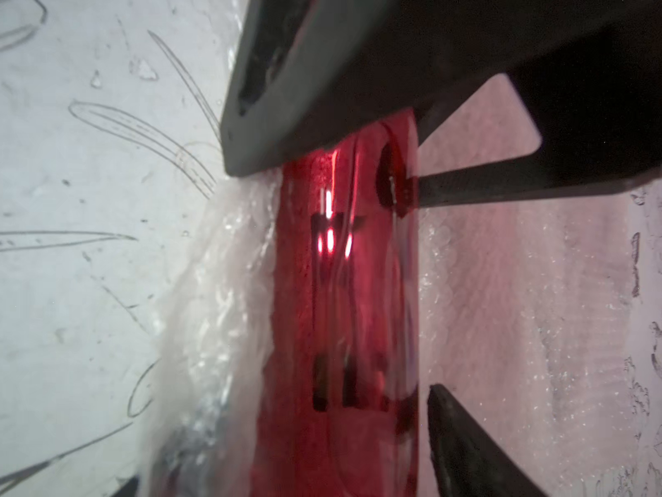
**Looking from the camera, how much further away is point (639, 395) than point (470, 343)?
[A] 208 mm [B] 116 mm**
B

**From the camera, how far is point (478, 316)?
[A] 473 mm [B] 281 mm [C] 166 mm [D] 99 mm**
C

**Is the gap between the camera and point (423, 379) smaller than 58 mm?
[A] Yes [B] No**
B

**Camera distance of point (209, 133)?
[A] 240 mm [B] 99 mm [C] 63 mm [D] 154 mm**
B

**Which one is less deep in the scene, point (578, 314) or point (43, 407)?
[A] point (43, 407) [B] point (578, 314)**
A

